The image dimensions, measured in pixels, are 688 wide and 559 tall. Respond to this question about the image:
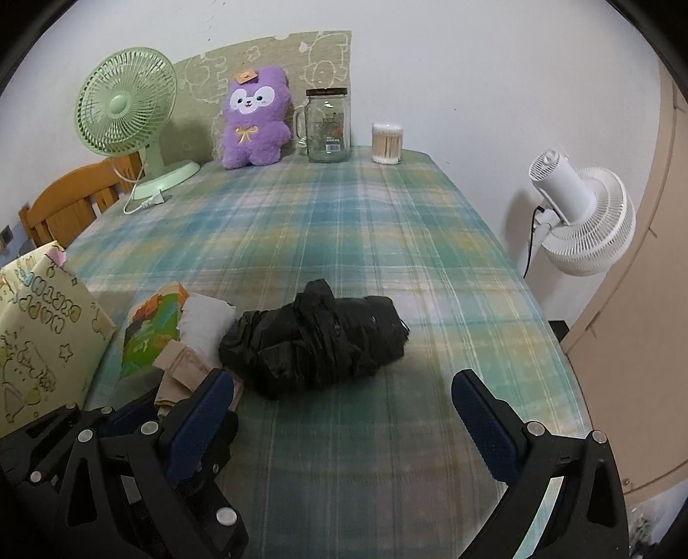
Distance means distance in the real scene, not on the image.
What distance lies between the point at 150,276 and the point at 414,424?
0.871 feet

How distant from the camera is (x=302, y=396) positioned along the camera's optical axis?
139 mm

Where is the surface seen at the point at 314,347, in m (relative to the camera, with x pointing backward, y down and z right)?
(-0.126, 0.025, -0.013)

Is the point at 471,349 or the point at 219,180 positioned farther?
the point at 219,180

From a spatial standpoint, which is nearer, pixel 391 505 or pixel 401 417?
pixel 391 505

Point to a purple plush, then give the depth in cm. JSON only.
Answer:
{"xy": [254, 121], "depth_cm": 38.2}

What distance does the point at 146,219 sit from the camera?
1.046 ft

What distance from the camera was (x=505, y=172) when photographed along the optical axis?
1.689ft

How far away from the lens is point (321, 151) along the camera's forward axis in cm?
41.2

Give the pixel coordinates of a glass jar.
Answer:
(328, 127)

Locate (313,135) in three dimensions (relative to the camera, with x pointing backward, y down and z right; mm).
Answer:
(-397, -279, -50)

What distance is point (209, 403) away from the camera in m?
0.09

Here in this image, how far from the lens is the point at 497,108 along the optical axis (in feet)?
1.33

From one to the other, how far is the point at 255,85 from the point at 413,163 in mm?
341

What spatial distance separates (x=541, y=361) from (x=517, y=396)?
38mm

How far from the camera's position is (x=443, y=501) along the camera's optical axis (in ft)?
0.31

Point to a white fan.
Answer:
[585, 219]

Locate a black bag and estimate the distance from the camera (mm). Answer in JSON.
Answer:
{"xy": [318, 340], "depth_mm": 127}

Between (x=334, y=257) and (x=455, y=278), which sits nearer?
(x=455, y=278)

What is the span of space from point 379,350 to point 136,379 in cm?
14.5

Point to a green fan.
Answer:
[129, 116]

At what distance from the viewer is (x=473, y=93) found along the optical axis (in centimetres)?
39.1
